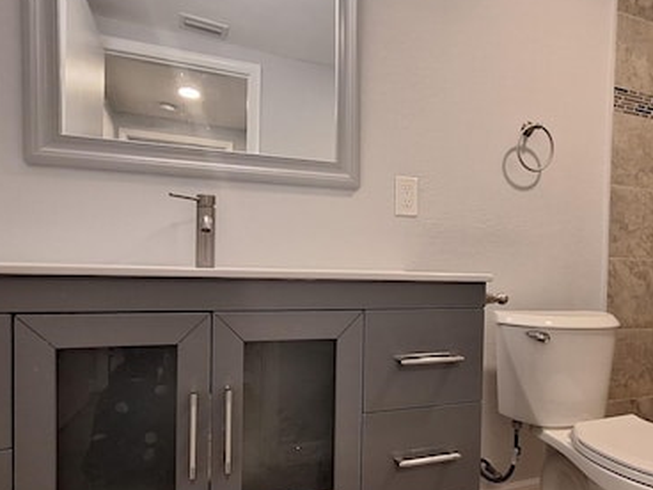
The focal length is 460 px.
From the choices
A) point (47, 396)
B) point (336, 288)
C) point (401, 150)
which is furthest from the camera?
point (401, 150)

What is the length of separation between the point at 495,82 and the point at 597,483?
1.32 metres

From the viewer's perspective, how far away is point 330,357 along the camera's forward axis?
96 cm

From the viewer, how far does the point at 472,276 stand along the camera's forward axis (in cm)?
103

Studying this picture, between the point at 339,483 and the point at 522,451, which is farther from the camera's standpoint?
the point at 522,451

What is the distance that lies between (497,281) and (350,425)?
0.91 m

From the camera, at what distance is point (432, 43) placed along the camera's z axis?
1.58m

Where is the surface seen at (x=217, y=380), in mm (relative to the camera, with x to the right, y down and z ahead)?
(-200, 262, 878)

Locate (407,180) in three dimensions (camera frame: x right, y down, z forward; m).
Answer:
(0.28, -0.20, 1.53)

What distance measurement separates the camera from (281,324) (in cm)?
92

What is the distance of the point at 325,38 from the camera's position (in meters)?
1.47

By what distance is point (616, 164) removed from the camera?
1.75 meters

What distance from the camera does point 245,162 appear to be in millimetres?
1377

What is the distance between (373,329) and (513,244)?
0.91m

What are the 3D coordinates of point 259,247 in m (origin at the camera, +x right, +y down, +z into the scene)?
(-0.18, 0.02, 1.39)

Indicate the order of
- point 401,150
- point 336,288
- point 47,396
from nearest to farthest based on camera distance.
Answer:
point 47,396 → point 336,288 → point 401,150

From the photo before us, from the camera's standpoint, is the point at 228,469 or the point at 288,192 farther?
the point at 288,192

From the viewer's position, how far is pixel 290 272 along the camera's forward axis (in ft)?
3.02

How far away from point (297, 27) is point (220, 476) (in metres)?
1.23

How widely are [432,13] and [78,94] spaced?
1.10 metres

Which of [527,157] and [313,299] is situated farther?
[527,157]

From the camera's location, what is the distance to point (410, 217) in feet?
5.02

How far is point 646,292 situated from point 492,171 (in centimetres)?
86
